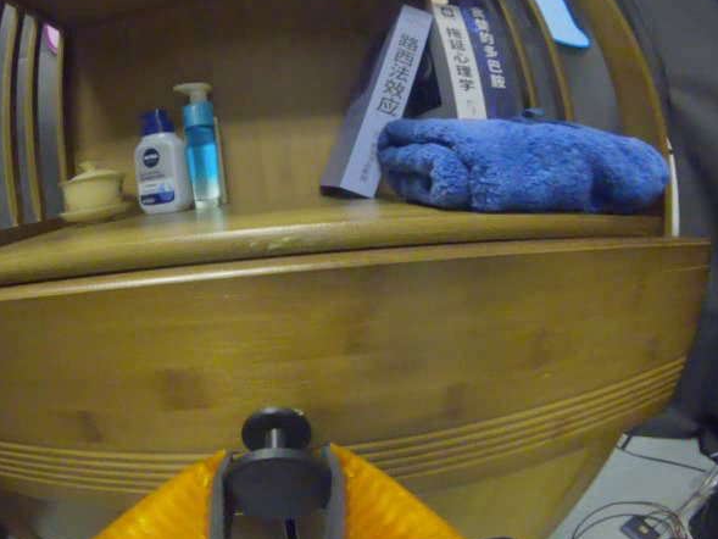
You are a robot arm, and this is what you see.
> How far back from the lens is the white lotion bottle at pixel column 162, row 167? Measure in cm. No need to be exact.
Depth: 39 centimetres.
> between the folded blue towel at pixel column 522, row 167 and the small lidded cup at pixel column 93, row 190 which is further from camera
That's the small lidded cup.
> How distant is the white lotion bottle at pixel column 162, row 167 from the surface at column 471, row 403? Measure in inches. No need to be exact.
Estimated: 16 inches.
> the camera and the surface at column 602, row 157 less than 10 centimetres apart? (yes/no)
No
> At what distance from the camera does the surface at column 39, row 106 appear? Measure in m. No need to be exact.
Roughly 0.36 metres from the viewpoint.
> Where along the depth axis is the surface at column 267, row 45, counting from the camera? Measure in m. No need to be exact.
0.46 metres.
